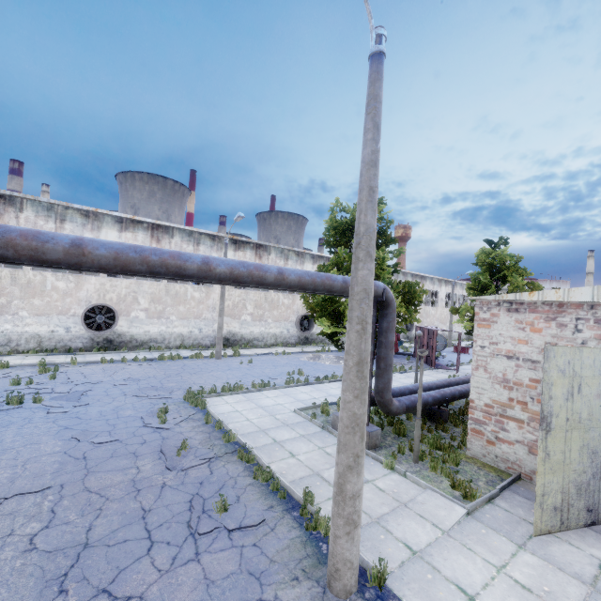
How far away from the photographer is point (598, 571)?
5.45 meters

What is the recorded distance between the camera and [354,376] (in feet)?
15.3

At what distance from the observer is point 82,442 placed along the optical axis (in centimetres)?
873

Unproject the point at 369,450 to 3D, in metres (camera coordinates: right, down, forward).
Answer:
(2.17, 4.72, 9.47)

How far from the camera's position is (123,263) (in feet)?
18.1

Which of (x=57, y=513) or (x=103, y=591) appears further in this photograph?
(x=57, y=513)

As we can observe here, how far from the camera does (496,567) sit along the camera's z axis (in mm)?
5371

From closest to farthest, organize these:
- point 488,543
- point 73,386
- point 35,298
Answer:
1. point 488,543
2. point 73,386
3. point 35,298

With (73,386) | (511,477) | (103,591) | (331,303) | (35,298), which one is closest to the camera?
(103,591)

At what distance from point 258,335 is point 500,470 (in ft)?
74.0

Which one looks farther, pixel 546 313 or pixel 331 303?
pixel 331 303

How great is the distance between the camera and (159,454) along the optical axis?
835 centimetres

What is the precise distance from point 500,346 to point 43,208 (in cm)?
2614

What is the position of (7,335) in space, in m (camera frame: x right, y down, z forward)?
(-18.30, 2.20, 18.80)

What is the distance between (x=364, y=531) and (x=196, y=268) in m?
6.34

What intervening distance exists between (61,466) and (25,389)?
790 centimetres

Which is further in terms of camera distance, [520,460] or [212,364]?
[212,364]

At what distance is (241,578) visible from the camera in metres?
4.81

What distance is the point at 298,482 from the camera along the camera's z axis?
753cm

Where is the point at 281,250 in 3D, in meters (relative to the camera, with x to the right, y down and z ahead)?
(-1.93, -5.04, 30.17)

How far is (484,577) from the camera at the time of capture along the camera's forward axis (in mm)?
5141

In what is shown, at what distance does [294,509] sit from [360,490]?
2.62 metres

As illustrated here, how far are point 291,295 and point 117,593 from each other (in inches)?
1068
